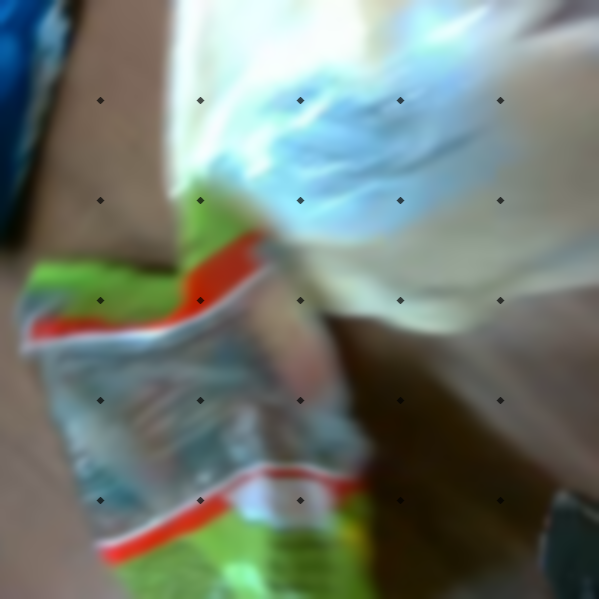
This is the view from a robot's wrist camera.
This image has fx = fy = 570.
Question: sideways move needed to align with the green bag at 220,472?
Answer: 12 millimeters left.

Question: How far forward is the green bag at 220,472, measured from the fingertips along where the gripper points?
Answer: Approximately 44 millimeters.

